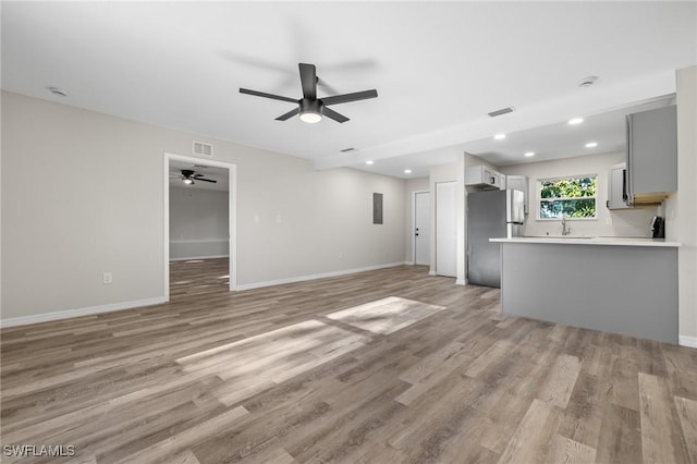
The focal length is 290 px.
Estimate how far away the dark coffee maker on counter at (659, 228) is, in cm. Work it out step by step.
Endpoints: (658, 215), (658, 238)
Physical size ≈ 34.2 cm
Size in pixels = 238 - 215 = 23 px
Depth = focal length * physical size / size in pixels = 290 * 34.2 / 23 = 431.2 cm
